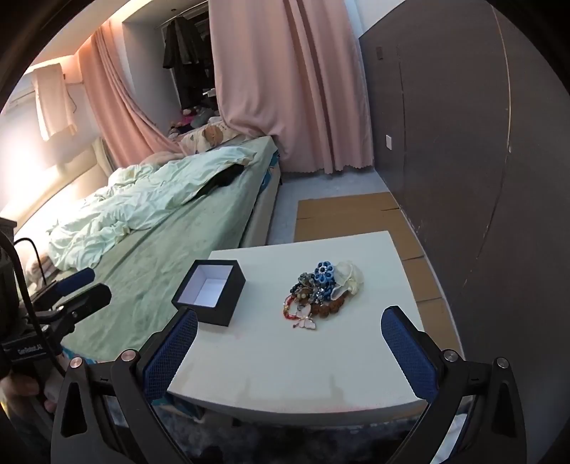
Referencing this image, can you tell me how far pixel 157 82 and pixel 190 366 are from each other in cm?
275.6

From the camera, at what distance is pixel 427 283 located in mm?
803

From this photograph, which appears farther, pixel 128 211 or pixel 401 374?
pixel 128 211

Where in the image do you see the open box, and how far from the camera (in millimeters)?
(210,293), 435 millimeters

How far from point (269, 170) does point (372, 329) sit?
1.222 m

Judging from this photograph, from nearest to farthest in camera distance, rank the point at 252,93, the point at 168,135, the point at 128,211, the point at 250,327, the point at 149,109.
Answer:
the point at 250,327, the point at 128,211, the point at 252,93, the point at 149,109, the point at 168,135

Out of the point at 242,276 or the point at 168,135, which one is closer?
the point at 242,276

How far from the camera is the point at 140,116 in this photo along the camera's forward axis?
4.728 feet

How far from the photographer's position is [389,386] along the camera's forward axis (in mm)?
228

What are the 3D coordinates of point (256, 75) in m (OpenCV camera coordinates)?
(-0.233, -1.246, 1.244)

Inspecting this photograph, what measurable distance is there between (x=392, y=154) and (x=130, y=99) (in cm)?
231.0

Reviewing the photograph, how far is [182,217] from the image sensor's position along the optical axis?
76.7cm

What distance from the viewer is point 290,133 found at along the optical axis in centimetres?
156.6

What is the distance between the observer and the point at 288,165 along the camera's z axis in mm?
1769

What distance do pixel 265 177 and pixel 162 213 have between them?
0.660 m

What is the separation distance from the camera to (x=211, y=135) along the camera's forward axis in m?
1.696

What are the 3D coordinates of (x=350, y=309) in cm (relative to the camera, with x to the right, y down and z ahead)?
(10.4, 10.6, 34.4)

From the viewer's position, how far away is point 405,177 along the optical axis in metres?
1.086
